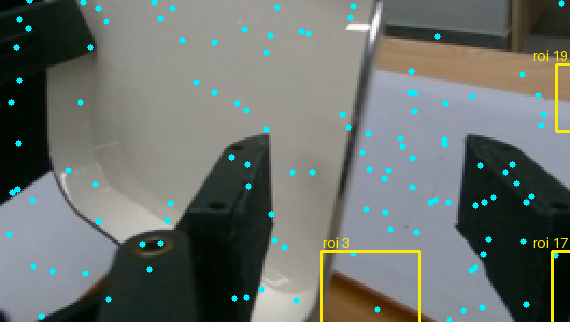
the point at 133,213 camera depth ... 20.7 centimetres
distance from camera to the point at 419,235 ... 28.0 centimetres
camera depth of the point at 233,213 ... 7.1 centimetres
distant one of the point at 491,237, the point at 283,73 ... The point at 283,73
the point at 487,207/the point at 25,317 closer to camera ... The point at 487,207
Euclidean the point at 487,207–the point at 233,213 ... 5.2 centimetres
